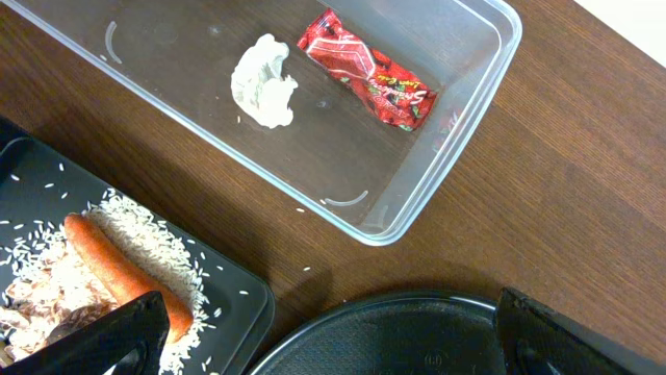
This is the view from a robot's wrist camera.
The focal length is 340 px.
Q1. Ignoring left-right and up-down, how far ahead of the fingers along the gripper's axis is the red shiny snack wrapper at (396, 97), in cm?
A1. 23.8 cm.

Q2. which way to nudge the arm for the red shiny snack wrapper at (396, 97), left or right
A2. Right.

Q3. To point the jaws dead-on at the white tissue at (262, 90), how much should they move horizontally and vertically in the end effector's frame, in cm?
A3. 5.7 cm to the left, then 2.4 cm up.

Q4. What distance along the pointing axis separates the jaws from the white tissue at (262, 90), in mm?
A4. 207 mm.

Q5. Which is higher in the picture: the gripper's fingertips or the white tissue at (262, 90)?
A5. The white tissue at (262, 90).

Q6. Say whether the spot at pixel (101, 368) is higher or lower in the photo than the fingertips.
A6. Lower.

